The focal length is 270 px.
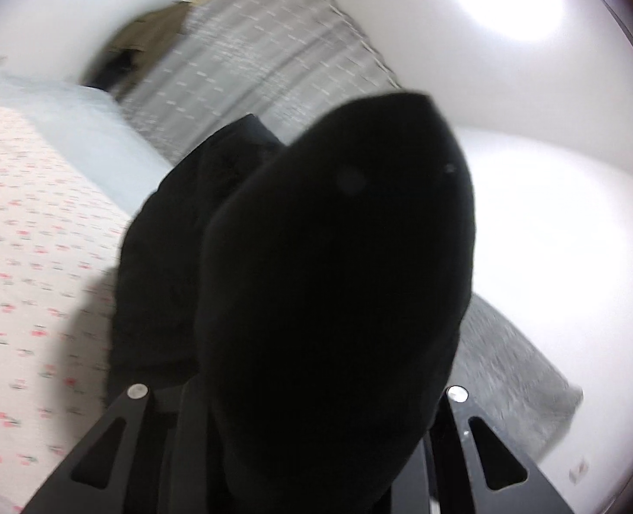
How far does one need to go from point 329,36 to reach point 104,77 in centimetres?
199.7

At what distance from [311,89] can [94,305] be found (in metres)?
2.48

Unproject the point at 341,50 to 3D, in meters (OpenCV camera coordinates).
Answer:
(0.282, -1.999, 2.020)

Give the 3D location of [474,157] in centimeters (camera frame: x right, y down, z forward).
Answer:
(141.9, -88.5, 195.7)

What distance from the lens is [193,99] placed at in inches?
67.35

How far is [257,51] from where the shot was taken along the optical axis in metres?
1.74

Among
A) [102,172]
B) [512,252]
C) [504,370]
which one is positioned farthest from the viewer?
[512,252]

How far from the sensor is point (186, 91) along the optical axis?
1655 millimetres

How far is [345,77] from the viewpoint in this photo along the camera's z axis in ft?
7.12

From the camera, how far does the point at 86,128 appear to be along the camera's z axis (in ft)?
1.60

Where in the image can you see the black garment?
[330,265]

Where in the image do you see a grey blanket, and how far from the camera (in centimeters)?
[512, 369], 90.8 centimeters

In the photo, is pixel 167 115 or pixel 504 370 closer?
pixel 504 370

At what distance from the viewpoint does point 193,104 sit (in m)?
1.73

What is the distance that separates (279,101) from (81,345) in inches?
93.11

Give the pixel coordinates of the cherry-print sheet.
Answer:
(28, 265)

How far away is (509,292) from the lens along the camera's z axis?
1.21 m

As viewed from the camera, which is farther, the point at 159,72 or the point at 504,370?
the point at 159,72

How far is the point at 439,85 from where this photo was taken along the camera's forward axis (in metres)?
1.92

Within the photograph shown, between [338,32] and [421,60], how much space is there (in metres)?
0.84
